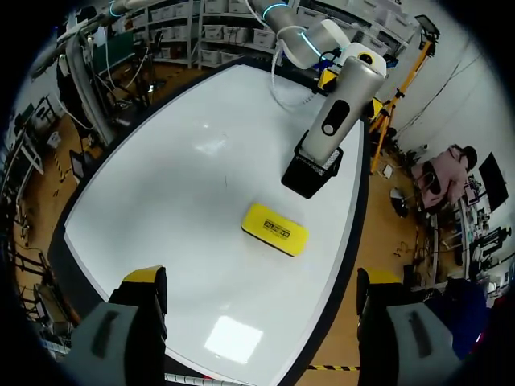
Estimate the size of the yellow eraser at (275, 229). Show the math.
Physical span ≈ 10.9 cm
Edges: (246, 214), (303, 245)
Span in the image = √((303 − 246)² + (245 − 214)²) = 65 px
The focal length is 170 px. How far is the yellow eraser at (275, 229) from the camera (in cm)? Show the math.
Distance = focal length × physical span ÷ span in the image = 170 × 10.9 ÷ 65 = 28.5 cm
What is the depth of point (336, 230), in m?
0.32
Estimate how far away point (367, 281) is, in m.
0.07
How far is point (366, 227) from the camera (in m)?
1.28
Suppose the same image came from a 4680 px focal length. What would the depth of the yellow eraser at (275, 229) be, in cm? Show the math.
Distance = focal length × physical span ÷ span in the image = 4680 × 10.9 ÷ 65 = 784.8 cm
